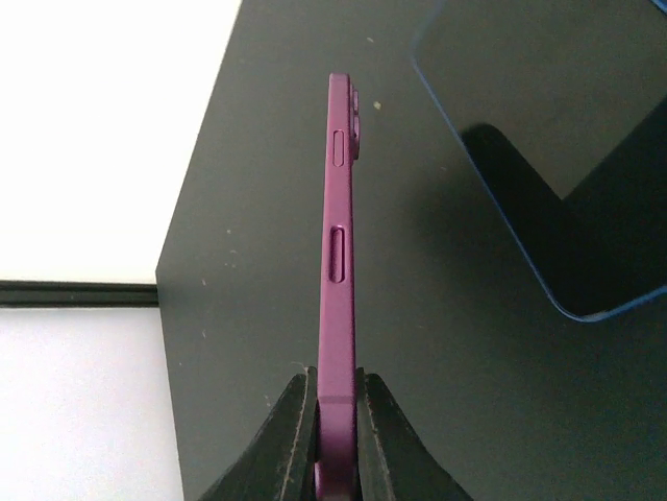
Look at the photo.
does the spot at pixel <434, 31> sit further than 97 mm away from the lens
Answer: yes
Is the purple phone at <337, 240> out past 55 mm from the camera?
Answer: yes
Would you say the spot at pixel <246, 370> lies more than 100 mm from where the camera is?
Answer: yes
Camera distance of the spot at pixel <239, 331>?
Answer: around 367 mm
